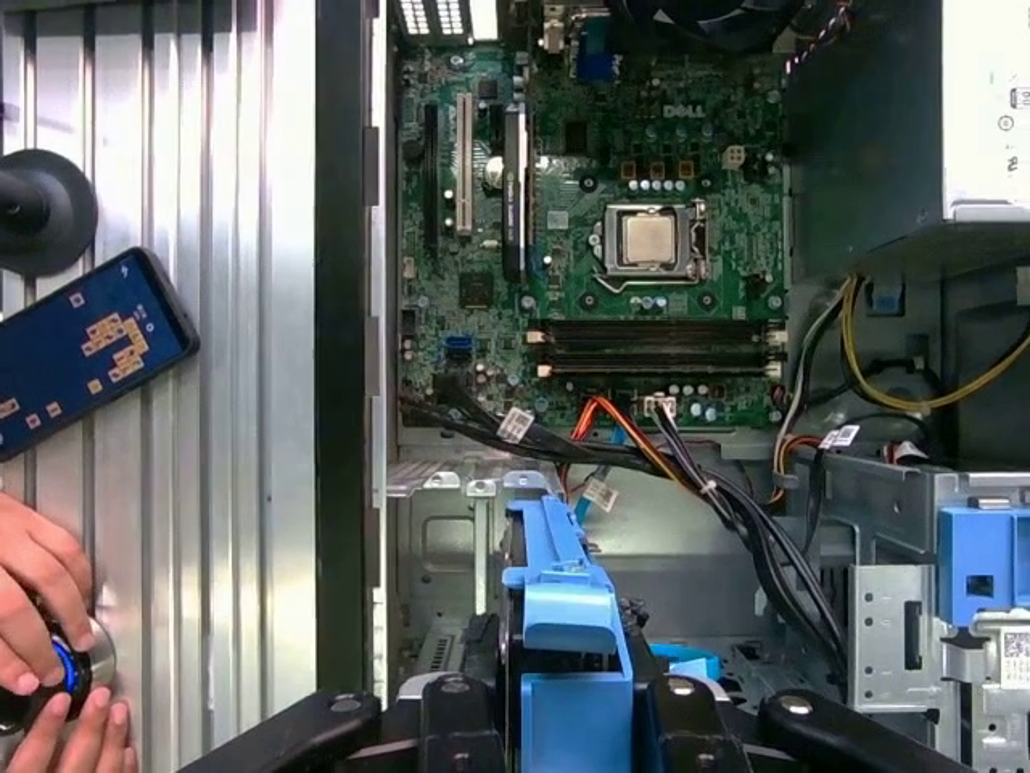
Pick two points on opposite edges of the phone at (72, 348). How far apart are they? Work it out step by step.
Actual size: about 7.9 cm
Opposite edges: (44, 298), (103, 403)
Apparent size = sqrt((103 - 44)^2 + (403 - 298)^2) = 120 px
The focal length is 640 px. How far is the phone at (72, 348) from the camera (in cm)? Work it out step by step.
Distance = focal length * actual size / apparent size = 640 * 7.9 / 120 = 42.1 cm
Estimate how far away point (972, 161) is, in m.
0.262
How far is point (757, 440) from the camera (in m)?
0.412
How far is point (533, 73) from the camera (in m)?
0.404
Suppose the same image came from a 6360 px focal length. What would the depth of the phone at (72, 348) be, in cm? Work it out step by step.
Distance = focal length * actual size / apparent size = 6360 * 7.9 / 120 = 418.7 cm
